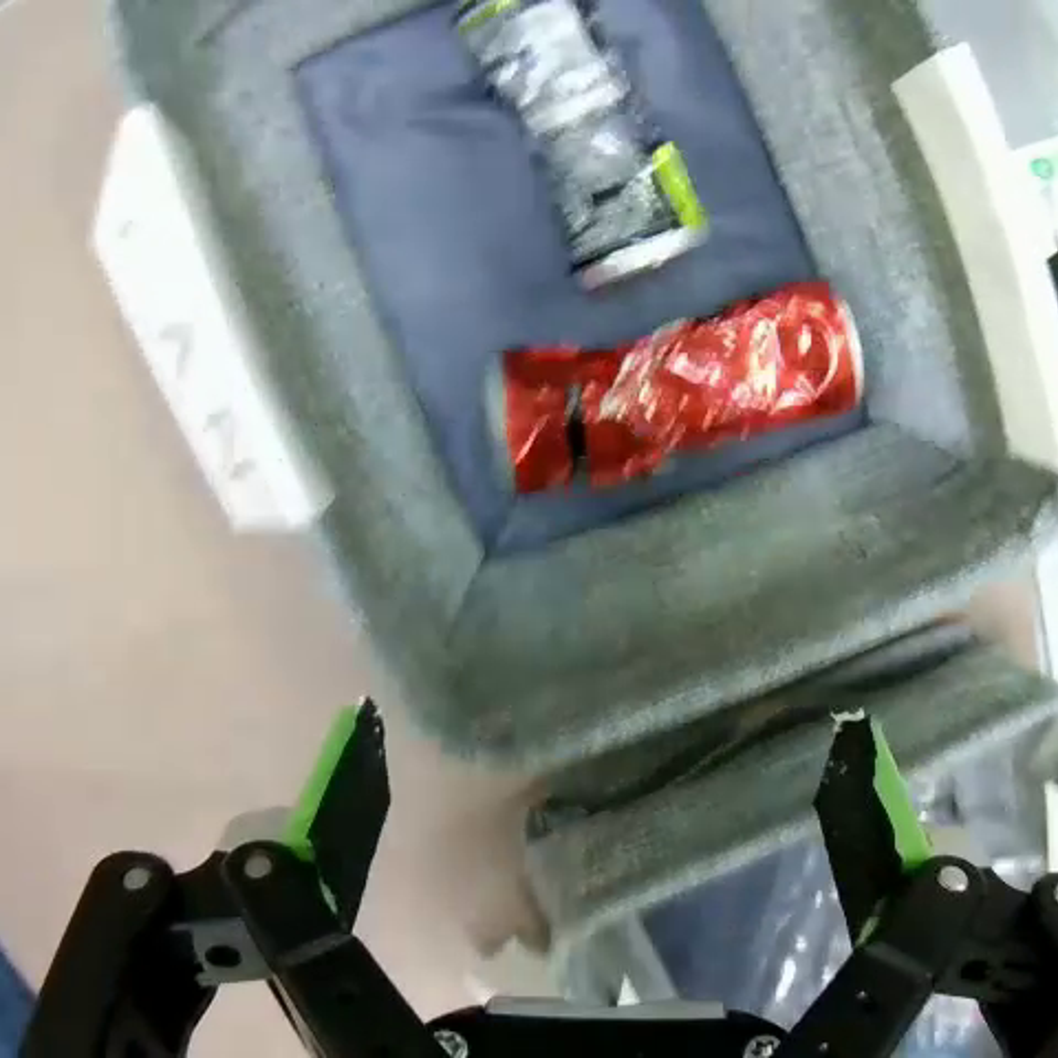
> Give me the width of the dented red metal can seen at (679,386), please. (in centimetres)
roughly 4.2 centimetres
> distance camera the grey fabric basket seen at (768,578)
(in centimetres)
roughly 27.7 centimetres
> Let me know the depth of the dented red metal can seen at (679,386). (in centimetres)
roughly 25.6 centimetres
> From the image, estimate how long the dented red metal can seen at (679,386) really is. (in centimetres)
roughly 12.2 centimetres
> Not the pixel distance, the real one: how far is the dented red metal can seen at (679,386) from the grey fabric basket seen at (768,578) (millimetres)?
roughly 76 millimetres
